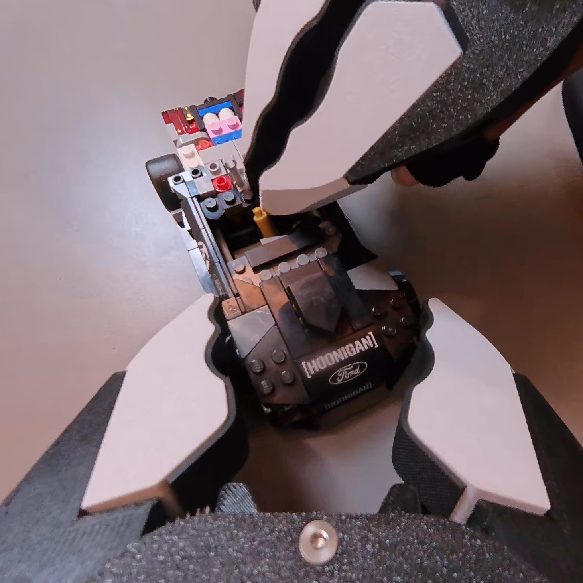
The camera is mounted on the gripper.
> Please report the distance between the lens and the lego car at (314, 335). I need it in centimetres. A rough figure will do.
11 centimetres
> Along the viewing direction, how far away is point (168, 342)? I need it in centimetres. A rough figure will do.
10 centimetres
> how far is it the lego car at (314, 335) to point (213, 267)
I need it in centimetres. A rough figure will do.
5 centimetres
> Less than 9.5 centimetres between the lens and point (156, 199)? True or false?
false
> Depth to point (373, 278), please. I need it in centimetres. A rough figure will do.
13 centimetres
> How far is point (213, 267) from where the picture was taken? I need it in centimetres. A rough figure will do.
13 centimetres
